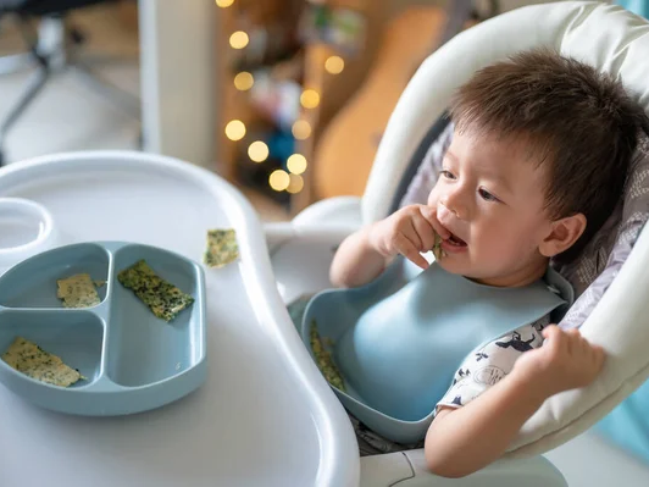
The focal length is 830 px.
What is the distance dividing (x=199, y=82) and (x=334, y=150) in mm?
452

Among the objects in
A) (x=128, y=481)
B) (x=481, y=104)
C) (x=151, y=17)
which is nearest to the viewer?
(x=128, y=481)

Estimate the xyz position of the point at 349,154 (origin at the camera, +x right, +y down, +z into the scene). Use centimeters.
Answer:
(7, -23, 218)

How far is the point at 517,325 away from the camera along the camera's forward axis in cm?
99

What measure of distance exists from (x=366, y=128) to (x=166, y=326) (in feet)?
4.20

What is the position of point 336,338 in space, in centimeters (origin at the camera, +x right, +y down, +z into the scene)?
(2, 13, 117)

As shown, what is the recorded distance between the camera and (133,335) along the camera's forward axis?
3.15 feet

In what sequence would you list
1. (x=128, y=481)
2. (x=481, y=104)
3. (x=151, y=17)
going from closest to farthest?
(x=128, y=481) < (x=481, y=104) < (x=151, y=17)

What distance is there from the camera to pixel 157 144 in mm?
2338

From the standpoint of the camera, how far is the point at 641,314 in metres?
0.83

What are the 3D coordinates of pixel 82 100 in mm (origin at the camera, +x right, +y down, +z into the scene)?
(-820, -483, 2795)

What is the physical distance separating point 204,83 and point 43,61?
59cm

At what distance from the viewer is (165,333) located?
0.97m

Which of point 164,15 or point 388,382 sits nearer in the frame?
point 388,382

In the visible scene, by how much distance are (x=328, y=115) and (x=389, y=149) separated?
1118mm

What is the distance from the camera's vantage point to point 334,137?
2197 mm

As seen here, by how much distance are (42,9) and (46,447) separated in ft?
5.51

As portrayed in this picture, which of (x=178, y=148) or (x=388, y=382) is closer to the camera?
(x=388, y=382)

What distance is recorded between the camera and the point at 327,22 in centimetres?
211

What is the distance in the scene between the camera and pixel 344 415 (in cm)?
89

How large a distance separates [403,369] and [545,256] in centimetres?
23

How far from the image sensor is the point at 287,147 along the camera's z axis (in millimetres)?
2408
